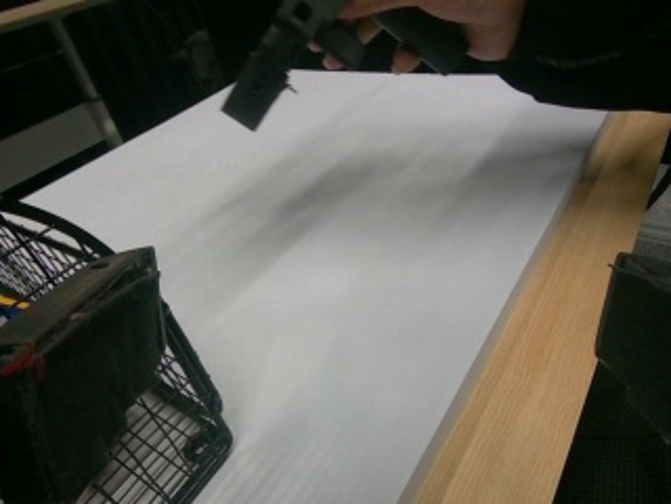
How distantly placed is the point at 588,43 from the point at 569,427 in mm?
212

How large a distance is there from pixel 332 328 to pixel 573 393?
12.8cm

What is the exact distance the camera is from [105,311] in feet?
0.233

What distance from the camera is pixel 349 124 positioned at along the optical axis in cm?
48.5

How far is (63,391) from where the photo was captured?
0.062m

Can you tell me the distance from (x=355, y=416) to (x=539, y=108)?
1.179 ft

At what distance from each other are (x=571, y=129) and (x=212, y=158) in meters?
0.346

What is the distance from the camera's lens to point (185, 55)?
1.829 metres

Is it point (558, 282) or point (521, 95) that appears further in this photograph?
point (521, 95)

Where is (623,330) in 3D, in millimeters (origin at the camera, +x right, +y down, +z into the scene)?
(52, 14, 81)

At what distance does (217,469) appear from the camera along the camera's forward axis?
0.204 m

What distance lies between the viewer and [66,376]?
0.205 ft

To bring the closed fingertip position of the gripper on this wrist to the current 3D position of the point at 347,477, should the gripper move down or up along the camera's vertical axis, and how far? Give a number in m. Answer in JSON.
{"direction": "down", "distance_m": 0.088}

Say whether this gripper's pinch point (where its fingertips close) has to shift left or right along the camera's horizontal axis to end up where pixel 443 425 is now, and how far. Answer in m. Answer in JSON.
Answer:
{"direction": "right", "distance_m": 0.039}

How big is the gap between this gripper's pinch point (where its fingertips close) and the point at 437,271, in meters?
0.176

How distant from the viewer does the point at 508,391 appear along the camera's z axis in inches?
9.06

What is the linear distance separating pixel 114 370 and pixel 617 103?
33.7 cm

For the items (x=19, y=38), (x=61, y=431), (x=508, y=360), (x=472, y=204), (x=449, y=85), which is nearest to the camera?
(x=61, y=431)

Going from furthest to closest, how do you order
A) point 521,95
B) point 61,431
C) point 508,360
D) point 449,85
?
point 449,85 > point 521,95 > point 508,360 > point 61,431

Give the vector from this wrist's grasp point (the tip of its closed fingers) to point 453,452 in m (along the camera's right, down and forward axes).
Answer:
(0.045, 0.085, 0.096)

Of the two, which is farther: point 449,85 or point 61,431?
point 449,85

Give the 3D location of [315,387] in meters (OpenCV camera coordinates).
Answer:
(-0.010, 0.069, 0.231)

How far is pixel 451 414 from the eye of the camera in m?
0.213

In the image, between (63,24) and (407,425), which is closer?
(407,425)

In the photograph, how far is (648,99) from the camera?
11.34 inches

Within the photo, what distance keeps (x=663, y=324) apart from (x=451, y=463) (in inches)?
6.22

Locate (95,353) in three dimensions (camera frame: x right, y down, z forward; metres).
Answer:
(-0.036, 0.015, 0.069)
